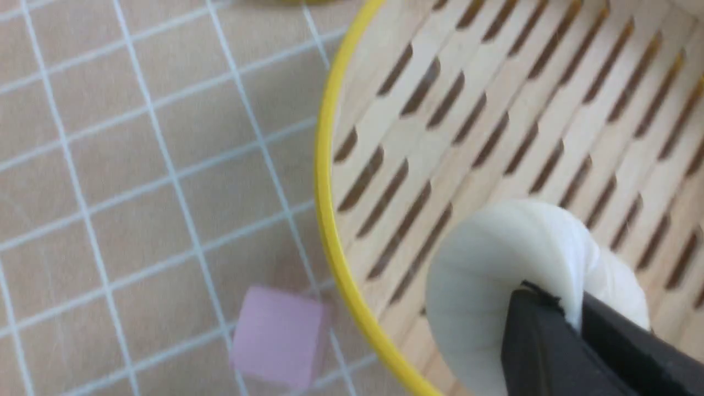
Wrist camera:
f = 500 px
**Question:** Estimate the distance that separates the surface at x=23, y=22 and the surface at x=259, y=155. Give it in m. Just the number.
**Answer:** 0.160

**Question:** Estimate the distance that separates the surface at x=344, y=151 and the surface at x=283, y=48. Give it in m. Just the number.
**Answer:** 0.086

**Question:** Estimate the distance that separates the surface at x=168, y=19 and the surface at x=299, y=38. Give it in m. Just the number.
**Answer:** 0.075

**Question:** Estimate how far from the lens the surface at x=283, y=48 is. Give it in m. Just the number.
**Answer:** 0.279

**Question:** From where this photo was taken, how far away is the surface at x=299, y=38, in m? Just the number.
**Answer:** 0.280

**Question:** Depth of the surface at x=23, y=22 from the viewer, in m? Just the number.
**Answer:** 0.284

